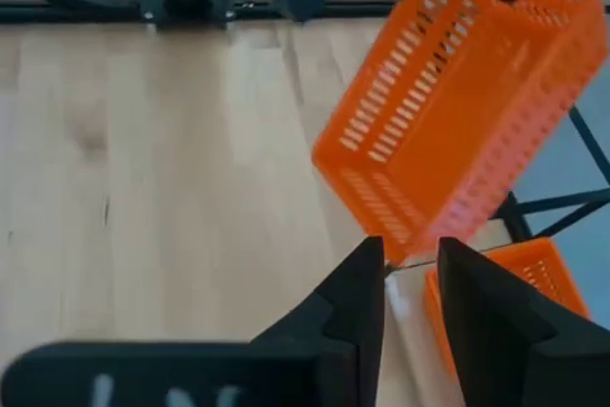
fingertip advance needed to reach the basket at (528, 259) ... 301mm
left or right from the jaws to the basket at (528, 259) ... right
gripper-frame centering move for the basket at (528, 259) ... 170mm to the right and 173mm down
